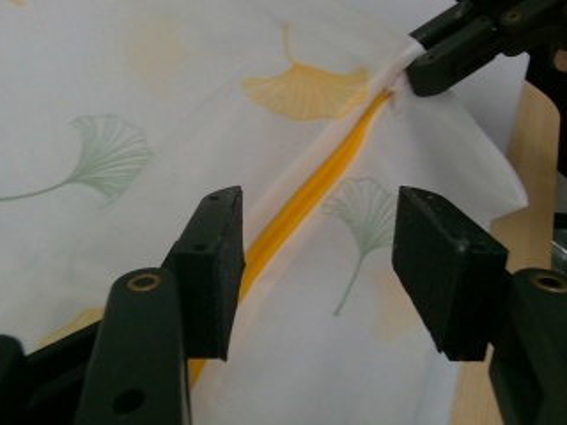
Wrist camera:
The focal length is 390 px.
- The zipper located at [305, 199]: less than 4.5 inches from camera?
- no
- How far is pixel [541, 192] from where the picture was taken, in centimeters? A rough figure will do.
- 32 centimeters
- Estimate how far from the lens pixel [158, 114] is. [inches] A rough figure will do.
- 7 inches
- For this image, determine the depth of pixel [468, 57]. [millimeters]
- 179 millimeters
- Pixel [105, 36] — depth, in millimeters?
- 198 millimeters
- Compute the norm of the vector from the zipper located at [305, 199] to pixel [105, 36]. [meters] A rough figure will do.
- 0.13 meters
